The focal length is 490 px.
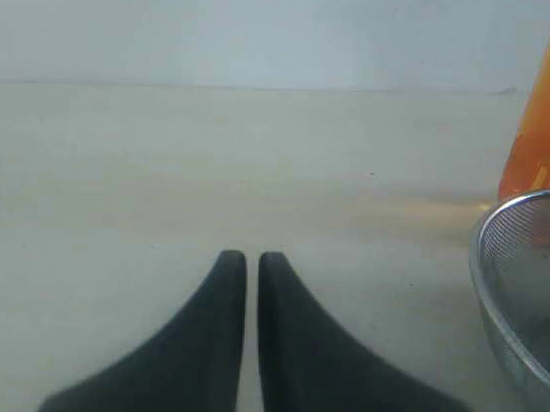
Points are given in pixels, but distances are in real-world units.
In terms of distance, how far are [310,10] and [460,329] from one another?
1.435 ft

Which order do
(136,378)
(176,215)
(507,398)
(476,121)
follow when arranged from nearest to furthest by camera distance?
(136,378) < (507,398) < (176,215) < (476,121)

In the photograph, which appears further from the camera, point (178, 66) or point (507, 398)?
point (178, 66)

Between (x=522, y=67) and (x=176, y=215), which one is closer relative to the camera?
(x=176, y=215)

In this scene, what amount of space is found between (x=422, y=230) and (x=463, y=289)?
7.0 centimetres

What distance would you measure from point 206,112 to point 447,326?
39.3 centimetres

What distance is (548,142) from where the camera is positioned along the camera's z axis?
0.387 meters

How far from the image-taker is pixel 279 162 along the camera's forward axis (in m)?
0.521

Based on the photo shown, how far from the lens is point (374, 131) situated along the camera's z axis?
1.918ft

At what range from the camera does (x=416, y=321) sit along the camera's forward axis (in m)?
0.350

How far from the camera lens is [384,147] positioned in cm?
55.4

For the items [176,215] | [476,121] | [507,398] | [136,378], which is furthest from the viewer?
[476,121]

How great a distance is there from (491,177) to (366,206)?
5.73 inches

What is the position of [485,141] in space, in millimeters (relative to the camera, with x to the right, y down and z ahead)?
(241, -75, 571)

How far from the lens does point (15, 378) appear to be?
0.995 feet

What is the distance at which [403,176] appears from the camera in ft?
1.654

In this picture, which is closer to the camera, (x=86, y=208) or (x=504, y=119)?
(x=86, y=208)

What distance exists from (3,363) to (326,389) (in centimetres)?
31.0

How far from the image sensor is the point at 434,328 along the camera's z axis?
34.6cm

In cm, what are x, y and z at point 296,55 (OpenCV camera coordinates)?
(3.0, -20.5, 65.7)

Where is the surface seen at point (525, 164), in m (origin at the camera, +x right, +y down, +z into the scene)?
(0.205, -0.035, 0.412)

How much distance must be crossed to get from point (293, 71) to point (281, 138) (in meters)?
0.154

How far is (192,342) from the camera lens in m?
0.080
